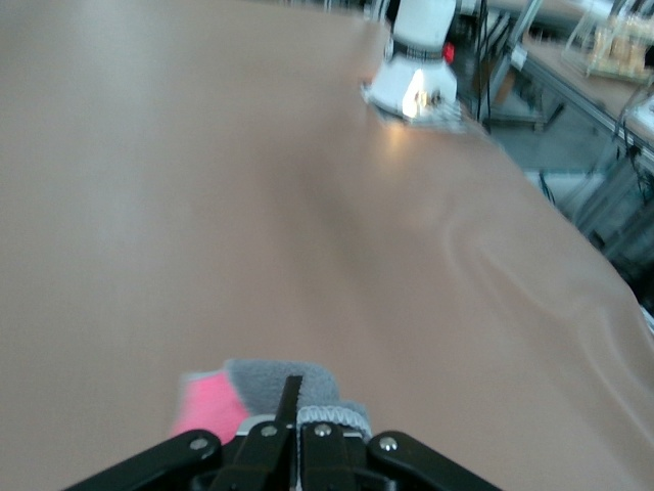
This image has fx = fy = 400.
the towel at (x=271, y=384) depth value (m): 0.19
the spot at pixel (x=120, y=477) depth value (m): 0.10
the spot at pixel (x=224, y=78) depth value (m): 0.82
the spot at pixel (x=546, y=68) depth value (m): 1.27
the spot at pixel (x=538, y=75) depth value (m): 1.31
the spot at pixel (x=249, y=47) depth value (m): 0.95
